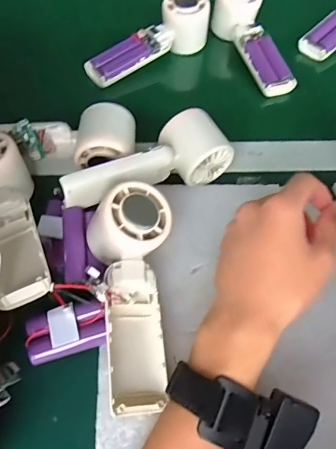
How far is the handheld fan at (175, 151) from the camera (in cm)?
38.0
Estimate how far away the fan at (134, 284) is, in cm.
31.0
